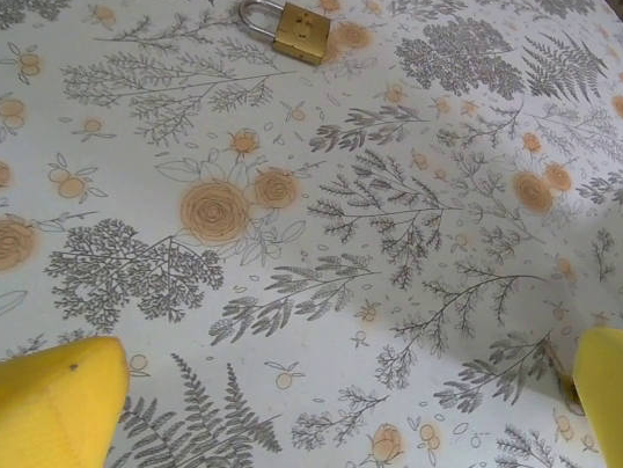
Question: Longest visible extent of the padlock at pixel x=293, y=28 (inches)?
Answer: 3.0 inches

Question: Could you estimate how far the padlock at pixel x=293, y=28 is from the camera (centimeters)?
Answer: 34.6 centimeters

